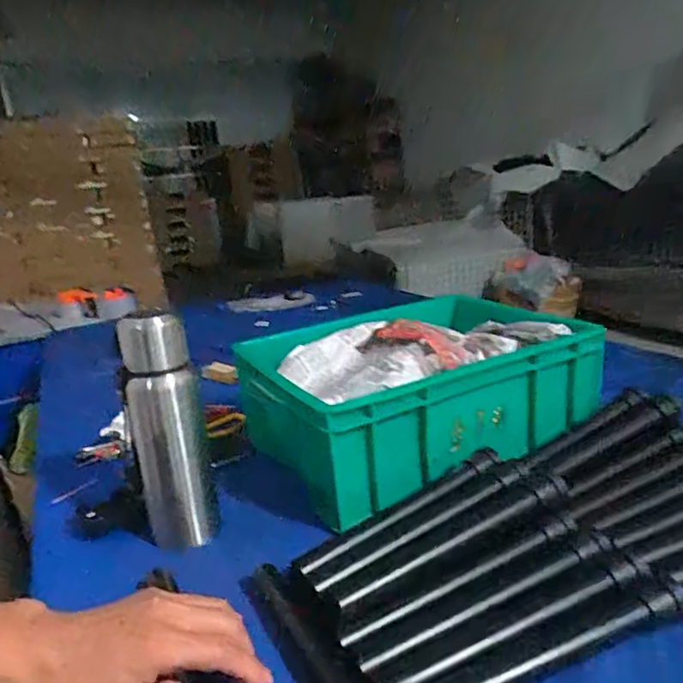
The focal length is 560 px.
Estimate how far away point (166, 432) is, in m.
0.538
